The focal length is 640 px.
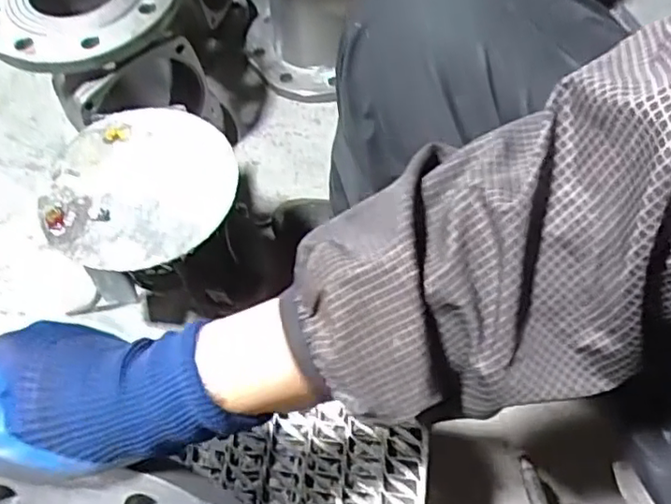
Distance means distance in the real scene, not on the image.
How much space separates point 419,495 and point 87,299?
46.8cm

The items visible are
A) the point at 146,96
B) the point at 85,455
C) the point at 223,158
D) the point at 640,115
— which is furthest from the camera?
the point at 146,96

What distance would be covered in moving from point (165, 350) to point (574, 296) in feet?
0.58

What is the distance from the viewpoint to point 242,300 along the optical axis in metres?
0.65

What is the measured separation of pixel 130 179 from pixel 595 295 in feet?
1.35

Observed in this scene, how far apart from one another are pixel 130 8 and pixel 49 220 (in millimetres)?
244

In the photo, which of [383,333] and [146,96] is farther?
[146,96]

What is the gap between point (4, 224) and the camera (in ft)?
2.71

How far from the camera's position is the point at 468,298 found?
0.25 metres

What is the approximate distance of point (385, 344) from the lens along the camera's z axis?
10.00 inches

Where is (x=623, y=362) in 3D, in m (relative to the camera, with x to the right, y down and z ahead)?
(0.113, 0.043, 0.253)

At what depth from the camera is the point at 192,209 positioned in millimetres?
531

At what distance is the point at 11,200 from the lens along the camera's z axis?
2.759 feet

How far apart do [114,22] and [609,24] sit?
19.11 inches

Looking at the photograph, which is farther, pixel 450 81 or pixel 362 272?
pixel 450 81

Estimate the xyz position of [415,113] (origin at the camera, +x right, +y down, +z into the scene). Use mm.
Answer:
(40, -68, 320)

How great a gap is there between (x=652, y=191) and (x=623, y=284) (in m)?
0.04

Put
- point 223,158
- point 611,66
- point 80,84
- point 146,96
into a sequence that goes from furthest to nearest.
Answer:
point 146,96 > point 80,84 > point 223,158 > point 611,66

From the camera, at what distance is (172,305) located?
2.403ft

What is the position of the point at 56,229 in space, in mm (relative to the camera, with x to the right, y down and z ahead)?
(-227, -19, 526)

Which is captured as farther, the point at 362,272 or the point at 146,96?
the point at 146,96

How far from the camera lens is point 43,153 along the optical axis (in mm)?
858

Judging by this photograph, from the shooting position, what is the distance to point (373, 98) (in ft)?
1.11
